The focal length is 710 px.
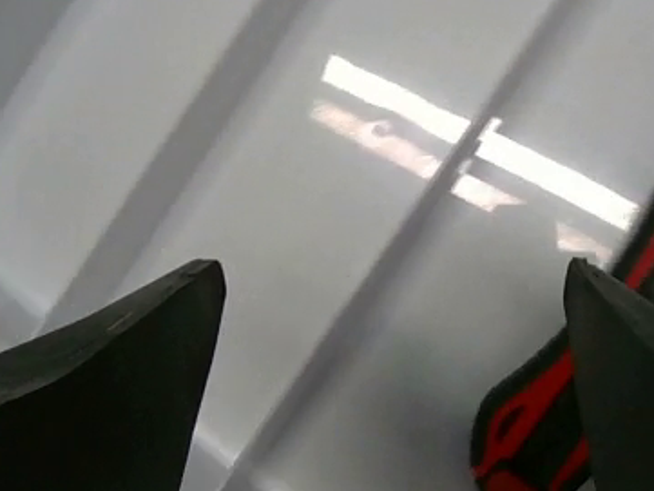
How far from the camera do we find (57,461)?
89 mm

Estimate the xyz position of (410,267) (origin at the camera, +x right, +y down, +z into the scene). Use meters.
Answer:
(0.029, 0.007, 0.247)

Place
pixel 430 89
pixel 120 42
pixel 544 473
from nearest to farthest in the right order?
pixel 544 473 → pixel 430 89 → pixel 120 42

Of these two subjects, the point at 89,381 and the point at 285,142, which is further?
the point at 285,142

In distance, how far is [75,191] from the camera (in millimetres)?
281

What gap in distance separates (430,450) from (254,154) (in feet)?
0.398

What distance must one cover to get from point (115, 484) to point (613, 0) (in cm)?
21.2

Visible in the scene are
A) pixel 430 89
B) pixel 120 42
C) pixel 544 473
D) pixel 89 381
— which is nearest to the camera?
pixel 89 381

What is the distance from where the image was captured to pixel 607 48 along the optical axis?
0.229 m

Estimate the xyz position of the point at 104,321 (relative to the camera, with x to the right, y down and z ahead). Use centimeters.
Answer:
(-3.3, 1.1, 11.2)

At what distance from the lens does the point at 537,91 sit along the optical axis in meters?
0.235

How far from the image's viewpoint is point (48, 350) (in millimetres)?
101

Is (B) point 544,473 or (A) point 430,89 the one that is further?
(A) point 430,89

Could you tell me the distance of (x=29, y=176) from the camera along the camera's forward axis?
28.7cm

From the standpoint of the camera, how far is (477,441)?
0.228 metres

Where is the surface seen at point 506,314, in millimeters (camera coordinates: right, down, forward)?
(61, 23, 238)

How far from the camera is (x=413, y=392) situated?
247mm

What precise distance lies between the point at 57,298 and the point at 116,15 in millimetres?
109

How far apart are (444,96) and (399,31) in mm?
29

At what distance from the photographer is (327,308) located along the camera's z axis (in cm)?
25.5

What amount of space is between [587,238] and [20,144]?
216 mm

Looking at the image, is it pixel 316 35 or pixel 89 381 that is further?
pixel 316 35

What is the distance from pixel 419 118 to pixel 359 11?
0.045 m
